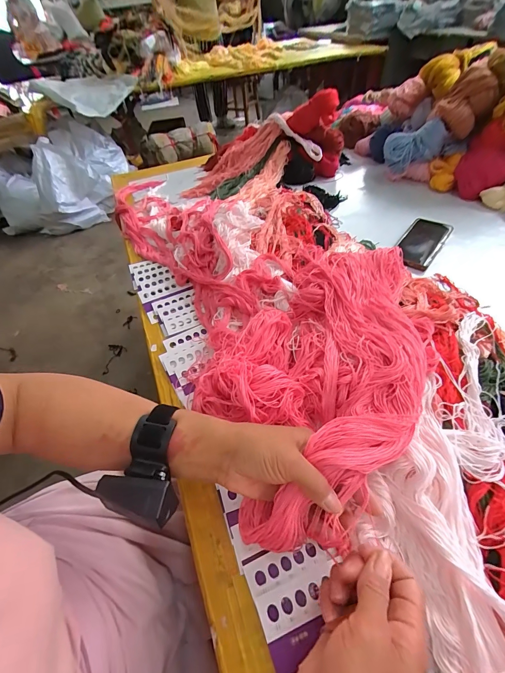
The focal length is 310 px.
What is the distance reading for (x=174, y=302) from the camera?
55.1cm

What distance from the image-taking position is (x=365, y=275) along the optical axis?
44.4 centimetres

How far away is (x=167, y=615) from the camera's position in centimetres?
31.1

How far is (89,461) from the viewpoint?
0.296 metres

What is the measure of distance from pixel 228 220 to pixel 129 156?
2.257 meters

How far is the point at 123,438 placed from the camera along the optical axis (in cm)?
28.3

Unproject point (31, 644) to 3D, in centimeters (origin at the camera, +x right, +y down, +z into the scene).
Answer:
(-12.0, 16.8, 16.6)

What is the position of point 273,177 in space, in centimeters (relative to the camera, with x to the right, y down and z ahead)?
(5.9, -44.0, 84.5)

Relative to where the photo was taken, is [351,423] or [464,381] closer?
[351,423]

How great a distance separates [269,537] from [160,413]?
0.496ft

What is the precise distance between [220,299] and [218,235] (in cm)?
14.3

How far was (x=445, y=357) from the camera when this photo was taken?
14.86 inches

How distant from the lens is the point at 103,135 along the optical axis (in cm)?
216.7

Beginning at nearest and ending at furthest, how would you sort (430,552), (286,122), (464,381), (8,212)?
(430,552) → (464,381) → (286,122) → (8,212)

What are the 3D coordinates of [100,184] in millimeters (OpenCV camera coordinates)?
(-1015, -1015, 2045)

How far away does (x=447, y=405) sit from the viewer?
1.099 feet

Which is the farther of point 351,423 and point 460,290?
point 460,290

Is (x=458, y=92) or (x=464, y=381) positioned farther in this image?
(x=458, y=92)

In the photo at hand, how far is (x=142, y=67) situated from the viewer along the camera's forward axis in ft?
6.079

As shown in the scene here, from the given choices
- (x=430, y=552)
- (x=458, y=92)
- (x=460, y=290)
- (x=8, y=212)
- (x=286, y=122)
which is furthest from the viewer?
(x=8, y=212)

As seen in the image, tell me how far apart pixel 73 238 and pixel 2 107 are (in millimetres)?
813

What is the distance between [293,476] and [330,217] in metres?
0.611

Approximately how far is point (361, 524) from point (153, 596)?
0.221 meters
